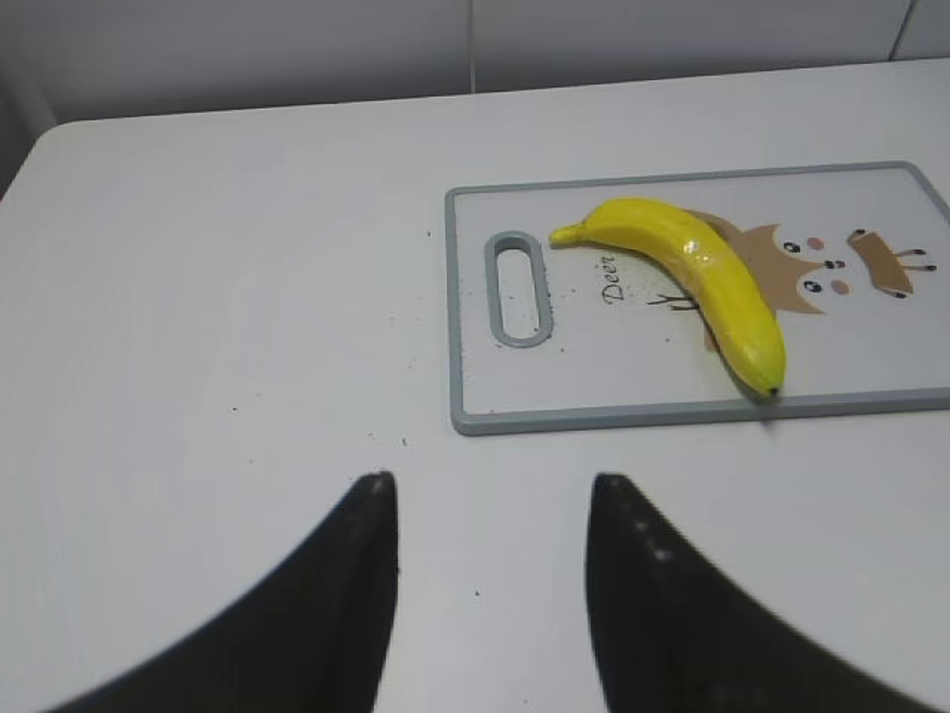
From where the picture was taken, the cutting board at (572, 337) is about 44.7 cm away.
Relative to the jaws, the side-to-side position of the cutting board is 5.5 cm to the right.
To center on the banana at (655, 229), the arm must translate right.
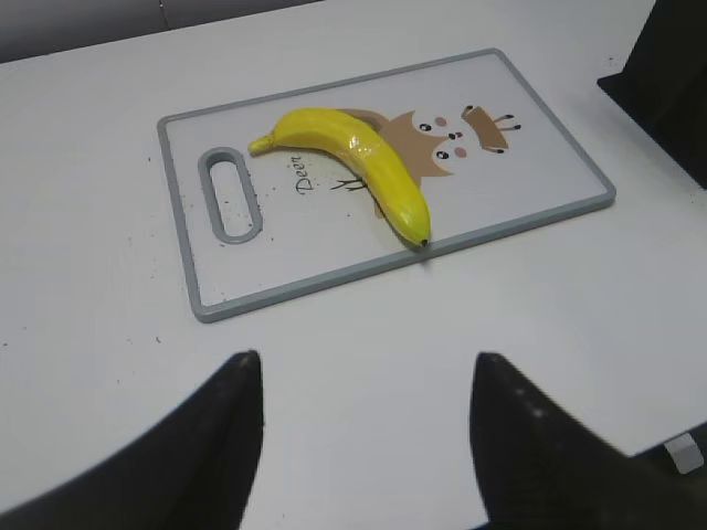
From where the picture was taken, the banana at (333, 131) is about 45.5 cm away.
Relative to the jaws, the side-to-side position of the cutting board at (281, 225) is 6.2 cm to the left.
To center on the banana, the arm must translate left.
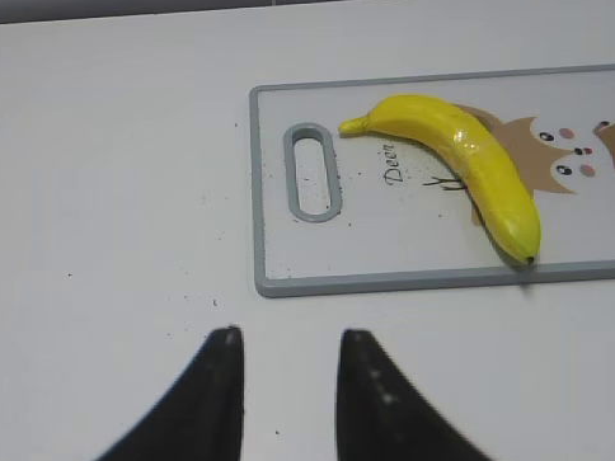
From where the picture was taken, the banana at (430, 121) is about 47.0 cm away.
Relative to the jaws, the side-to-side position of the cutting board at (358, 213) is 5.5 cm to the right.
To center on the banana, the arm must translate right.
